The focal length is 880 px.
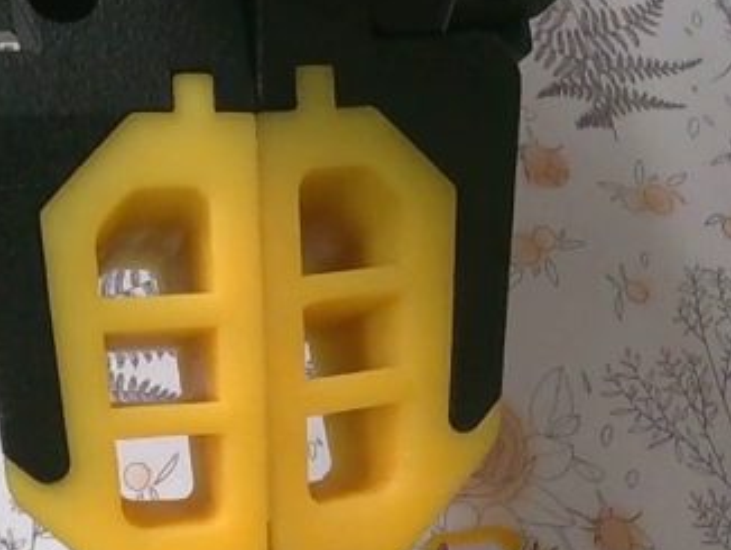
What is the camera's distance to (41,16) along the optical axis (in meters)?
0.077

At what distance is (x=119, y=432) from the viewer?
8.1cm

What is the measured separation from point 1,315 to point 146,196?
17 mm

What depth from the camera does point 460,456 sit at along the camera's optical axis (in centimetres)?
9.4

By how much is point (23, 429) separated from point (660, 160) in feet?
1.039

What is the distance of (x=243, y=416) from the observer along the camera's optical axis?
0.280 ft

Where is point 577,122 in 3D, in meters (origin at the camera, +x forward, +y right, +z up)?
(0.356, 0.081, 0.059)

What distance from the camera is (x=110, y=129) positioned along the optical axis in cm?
7.8

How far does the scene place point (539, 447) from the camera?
28.5cm

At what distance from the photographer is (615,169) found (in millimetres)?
348

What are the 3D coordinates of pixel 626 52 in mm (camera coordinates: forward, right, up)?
(379, 106, 90)

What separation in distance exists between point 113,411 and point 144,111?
0.092 feet

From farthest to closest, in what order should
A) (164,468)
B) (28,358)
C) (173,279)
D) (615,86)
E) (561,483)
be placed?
(615,86) > (561,483) > (164,468) > (173,279) > (28,358)

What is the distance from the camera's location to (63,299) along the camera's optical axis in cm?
7.8

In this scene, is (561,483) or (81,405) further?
(561,483)

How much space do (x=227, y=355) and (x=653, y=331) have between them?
0.258 m

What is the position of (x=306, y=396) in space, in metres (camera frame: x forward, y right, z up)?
(0.087, -0.006, -0.012)

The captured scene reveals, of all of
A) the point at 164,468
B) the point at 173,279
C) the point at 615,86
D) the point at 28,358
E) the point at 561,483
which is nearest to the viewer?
the point at 28,358

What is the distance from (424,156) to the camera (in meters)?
0.087

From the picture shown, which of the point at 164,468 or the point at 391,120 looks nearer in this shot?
the point at 391,120

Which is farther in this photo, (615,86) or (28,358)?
(615,86)

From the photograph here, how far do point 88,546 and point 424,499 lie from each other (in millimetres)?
36

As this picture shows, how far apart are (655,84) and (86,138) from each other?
1.098ft
